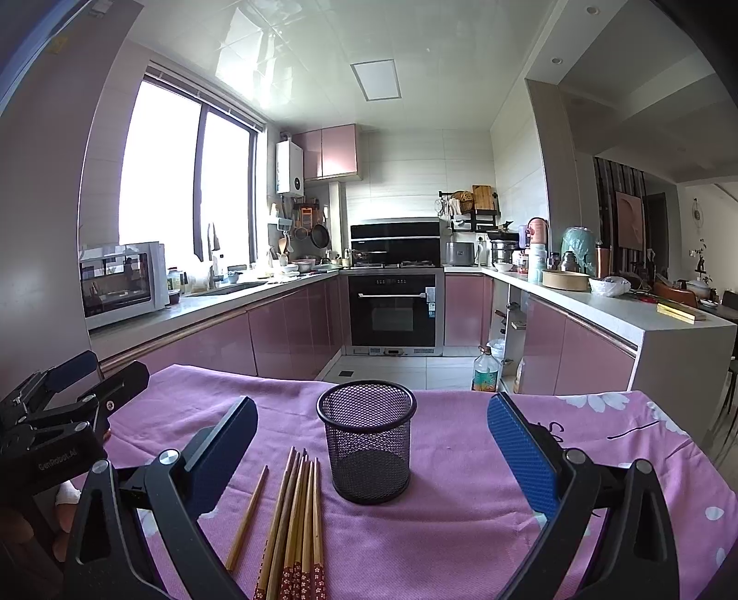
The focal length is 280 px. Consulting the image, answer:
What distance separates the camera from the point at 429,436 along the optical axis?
12.80 inches

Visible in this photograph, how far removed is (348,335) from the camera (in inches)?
100.34

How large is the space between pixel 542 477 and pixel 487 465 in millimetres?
238

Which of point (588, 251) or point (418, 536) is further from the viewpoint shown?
point (588, 251)

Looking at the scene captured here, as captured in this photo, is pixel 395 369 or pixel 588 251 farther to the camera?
pixel 395 369

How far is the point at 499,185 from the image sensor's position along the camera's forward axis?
2.380 m

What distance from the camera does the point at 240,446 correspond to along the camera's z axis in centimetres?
9.0

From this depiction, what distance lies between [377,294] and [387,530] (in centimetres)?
225.3

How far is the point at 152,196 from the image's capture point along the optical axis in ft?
3.707

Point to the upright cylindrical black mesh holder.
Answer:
(368, 448)

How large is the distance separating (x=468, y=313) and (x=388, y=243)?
1.016m

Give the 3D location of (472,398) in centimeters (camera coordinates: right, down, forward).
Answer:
(15.0, 11.6, 38.8)

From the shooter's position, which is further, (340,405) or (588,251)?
(588,251)

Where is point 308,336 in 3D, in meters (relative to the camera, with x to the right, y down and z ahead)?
(-0.404, 0.109, 1.821)

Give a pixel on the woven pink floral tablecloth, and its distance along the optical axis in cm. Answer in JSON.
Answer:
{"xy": [461, 531], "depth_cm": 18.2}

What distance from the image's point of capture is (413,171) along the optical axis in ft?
8.527

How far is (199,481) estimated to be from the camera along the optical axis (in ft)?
0.201

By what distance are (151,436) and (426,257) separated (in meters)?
2.601

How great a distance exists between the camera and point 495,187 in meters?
2.479
